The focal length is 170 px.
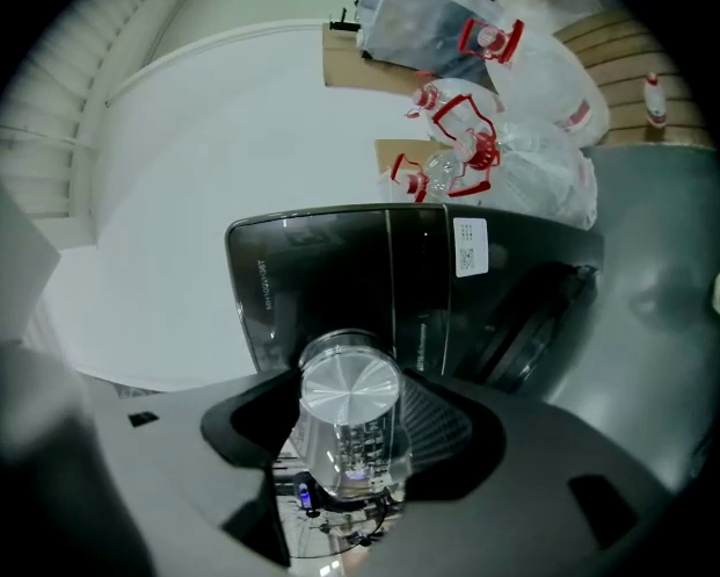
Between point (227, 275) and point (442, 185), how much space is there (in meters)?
0.993

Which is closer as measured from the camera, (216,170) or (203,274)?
(216,170)

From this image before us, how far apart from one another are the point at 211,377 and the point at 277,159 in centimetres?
133.1

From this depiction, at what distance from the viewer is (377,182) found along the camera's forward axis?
2.531 ft

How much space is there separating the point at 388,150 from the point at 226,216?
0.828 meters

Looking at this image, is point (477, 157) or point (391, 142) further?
point (391, 142)

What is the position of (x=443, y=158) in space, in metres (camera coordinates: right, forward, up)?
(0.277, 0.467, 0.424)

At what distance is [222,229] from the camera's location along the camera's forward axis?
2.198ft

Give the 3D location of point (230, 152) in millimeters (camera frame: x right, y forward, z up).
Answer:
(-601, 572, 637)

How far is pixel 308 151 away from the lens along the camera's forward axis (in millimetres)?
667

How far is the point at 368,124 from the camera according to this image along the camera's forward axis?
2.237 feet

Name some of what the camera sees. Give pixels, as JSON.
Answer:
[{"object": "silver round dial", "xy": [348, 394]}]

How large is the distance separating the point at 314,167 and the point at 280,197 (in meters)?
0.213

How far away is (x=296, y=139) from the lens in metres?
0.636

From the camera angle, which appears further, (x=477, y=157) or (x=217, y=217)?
(x=217, y=217)

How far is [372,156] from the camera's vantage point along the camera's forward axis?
730 mm

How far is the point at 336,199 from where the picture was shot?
29.99 inches

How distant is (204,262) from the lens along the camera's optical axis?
27.02 inches
